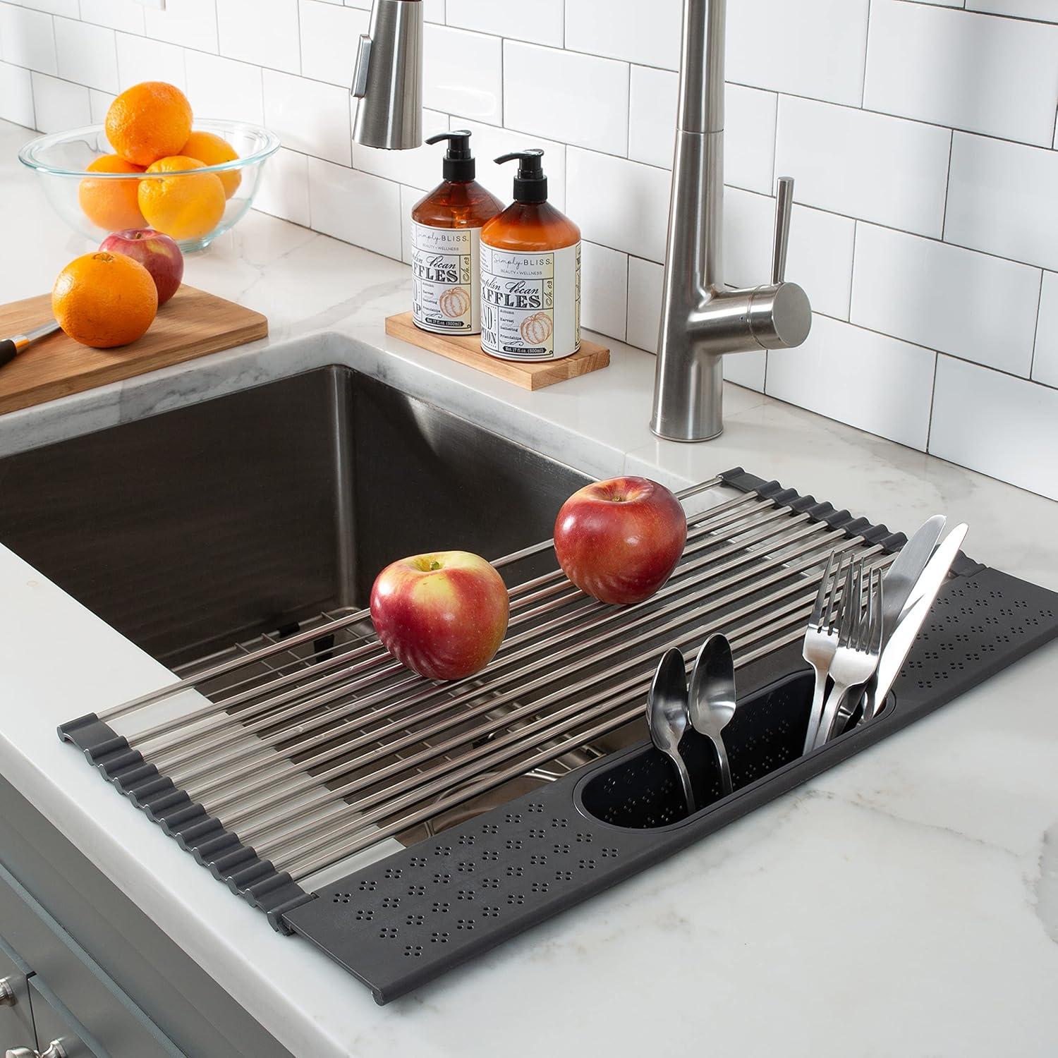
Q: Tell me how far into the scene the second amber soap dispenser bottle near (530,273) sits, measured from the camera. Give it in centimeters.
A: 162 cm
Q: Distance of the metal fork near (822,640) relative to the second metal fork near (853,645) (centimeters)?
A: 2 cm
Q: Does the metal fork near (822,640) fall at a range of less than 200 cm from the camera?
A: Yes
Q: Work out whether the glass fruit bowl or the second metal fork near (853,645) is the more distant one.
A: The glass fruit bowl
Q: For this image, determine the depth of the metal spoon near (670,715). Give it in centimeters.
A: 121 cm
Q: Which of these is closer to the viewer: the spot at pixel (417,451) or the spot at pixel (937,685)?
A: The spot at pixel (937,685)
